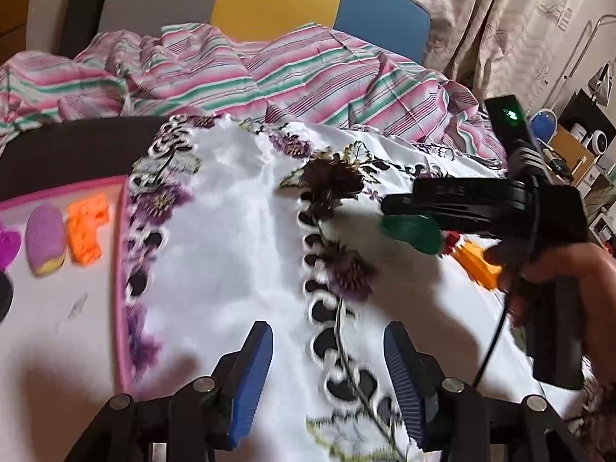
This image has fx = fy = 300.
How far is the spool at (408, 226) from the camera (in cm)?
27.2
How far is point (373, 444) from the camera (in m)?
0.160
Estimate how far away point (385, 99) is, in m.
0.601
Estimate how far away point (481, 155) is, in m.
0.646
